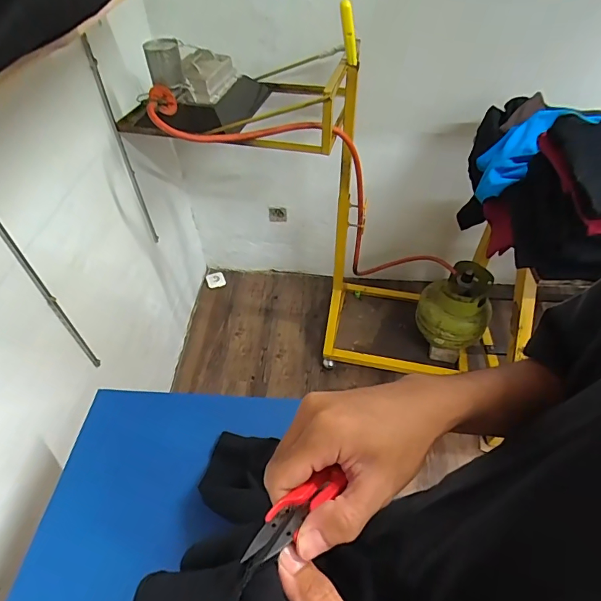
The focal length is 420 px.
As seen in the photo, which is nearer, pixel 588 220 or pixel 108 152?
pixel 588 220

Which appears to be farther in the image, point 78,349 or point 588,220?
point 78,349

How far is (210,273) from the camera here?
2.075m

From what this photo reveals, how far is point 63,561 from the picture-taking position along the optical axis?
57.1 centimetres

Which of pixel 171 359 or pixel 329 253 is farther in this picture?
pixel 329 253

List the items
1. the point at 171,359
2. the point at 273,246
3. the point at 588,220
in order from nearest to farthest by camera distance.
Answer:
the point at 588,220
the point at 171,359
the point at 273,246

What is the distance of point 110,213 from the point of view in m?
1.190

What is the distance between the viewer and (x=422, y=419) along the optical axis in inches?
10.42

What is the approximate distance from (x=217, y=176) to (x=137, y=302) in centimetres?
60.1

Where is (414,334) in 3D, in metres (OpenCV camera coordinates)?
(0.505, 0.148, 1.858)

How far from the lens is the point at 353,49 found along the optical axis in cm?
103.2

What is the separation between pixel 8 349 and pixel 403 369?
4.128 feet

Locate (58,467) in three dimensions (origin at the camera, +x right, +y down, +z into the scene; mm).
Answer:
(-564, 389, 980)

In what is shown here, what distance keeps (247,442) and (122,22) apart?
3.713 feet

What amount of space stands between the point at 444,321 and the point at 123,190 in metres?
1.143

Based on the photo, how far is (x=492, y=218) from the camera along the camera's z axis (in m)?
1.028

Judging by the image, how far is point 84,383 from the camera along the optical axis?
1.079m

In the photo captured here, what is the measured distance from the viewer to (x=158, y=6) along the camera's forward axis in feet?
4.501

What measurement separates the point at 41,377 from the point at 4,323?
0.157m

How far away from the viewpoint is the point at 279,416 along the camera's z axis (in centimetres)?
74.5

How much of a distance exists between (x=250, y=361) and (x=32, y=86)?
3.849 ft

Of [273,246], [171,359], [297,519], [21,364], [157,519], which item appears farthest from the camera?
[273,246]

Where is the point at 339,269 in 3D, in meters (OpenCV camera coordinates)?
(0.144, -0.114, 1.572)
